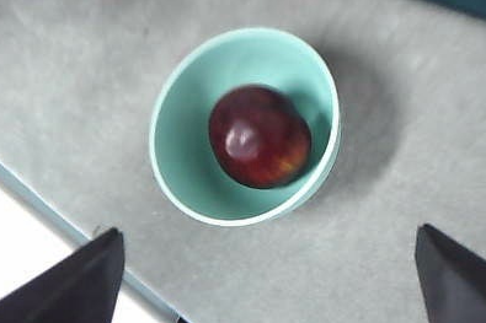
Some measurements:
Operator: how much further does the gripper need to advance to be level with the bowl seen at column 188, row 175
(Unit: millimeters)
Robot: 209
Operator: Exercise: find the lateral displacement from the fingertips to the bowl. (Unit: millimeters) Use signs: + is right.
Robot: -52
Operator: Please estimate how far the plum lies ahead of the gripper tips along its pointing axis. (Unit: millimeters)
Robot: 181
Operator: How far across, left or right, is the plum from the jaws? (Unit: millimeters) Count right as positive.
Robot: -7
